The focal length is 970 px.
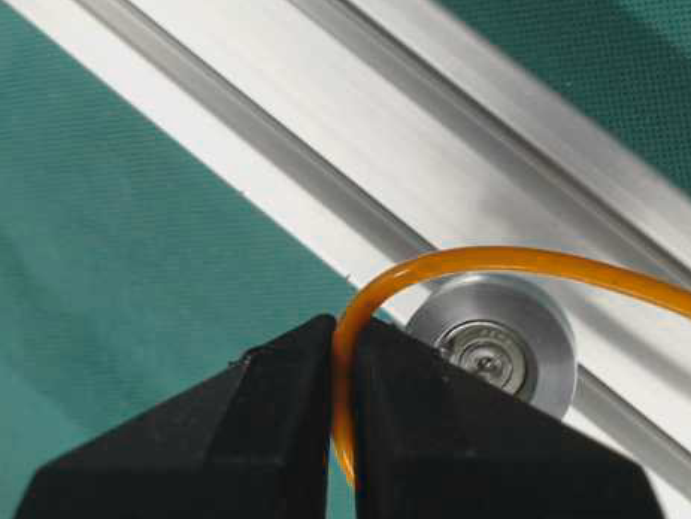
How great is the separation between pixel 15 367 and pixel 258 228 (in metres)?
0.085

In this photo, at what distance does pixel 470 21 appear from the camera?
22.6 cm

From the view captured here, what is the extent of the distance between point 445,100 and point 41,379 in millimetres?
143

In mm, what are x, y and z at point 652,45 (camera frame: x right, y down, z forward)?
(68, -47, 217)

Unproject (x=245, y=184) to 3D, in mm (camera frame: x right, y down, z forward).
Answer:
(-22, -17, 217)

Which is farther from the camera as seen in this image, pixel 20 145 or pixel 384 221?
pixel 20 145

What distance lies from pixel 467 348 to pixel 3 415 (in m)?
0.163

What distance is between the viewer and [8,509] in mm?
283

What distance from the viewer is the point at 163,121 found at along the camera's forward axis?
22.1 cm

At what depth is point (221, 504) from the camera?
0.074 metres

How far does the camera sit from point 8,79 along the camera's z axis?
0.851 ft

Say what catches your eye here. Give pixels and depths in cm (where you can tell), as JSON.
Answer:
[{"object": "small silver pulley", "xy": [494, 345], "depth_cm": 17.1}, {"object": "rubber", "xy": [585, 276]}, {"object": "silver rail", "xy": [361, 134], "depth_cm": 21.1}]

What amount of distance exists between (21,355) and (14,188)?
0.047 metres

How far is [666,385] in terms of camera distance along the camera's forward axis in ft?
0.667

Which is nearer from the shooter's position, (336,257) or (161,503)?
(161,503)

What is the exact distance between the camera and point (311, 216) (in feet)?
0.703

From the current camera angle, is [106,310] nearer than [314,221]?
No

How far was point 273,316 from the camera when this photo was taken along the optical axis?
0.828 ft
